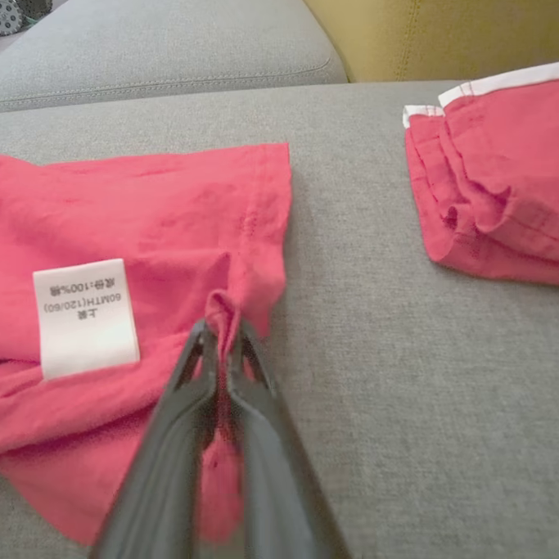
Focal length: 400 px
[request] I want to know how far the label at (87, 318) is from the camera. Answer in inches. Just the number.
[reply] 5
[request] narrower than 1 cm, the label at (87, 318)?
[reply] No
